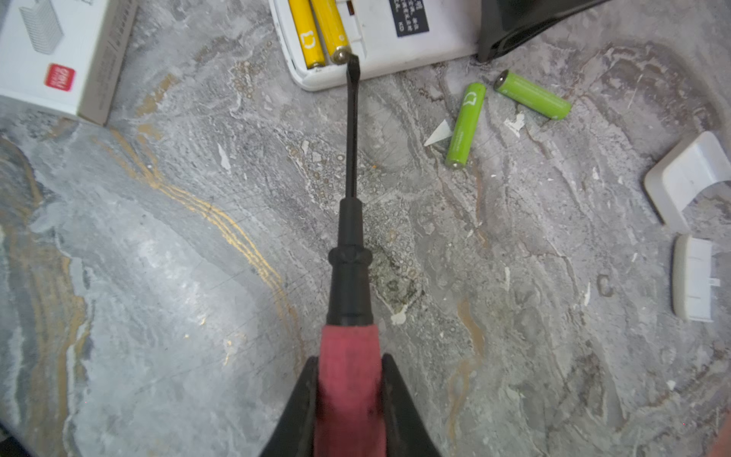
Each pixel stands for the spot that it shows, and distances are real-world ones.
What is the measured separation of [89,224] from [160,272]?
1.35 inches

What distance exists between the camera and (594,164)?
15.7cm

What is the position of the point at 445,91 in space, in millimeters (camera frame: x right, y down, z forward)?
(55, -69, 142)

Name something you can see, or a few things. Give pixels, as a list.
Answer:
- screwdriver (350,253)

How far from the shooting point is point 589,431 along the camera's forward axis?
0.474ft

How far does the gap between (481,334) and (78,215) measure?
7.77 inches

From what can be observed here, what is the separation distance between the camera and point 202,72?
0.120 m

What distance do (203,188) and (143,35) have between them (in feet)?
0.233

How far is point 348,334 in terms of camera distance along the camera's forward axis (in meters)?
0.080

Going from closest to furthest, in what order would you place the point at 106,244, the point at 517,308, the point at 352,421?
the point at 352,421 < the point at 106,244 < the point at 517,308

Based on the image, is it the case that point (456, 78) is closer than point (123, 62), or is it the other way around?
point (123, 62)

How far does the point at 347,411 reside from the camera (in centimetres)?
7.2

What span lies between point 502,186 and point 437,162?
0.042 m

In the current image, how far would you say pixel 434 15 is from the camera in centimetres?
13.1

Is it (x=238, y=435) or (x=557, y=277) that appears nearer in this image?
(x=238, y=435)

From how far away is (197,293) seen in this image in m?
0.114

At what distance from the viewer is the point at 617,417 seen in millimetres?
148

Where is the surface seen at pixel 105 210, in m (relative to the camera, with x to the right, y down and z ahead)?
(-0.104, -0.005, 0.110)
